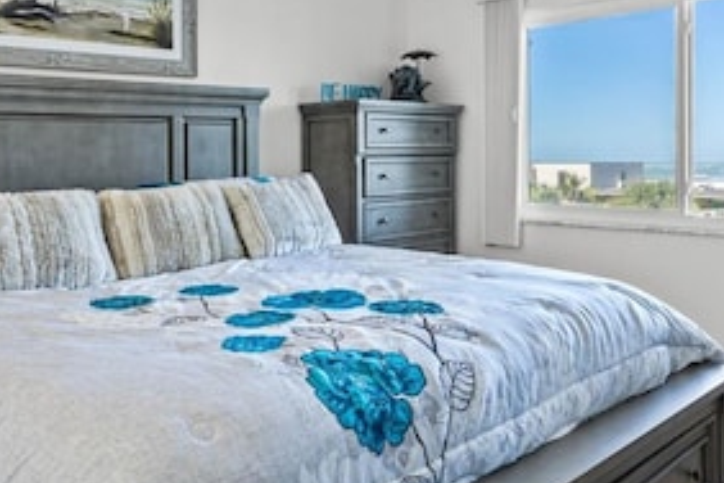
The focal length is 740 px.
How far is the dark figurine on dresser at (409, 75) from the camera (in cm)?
455.1
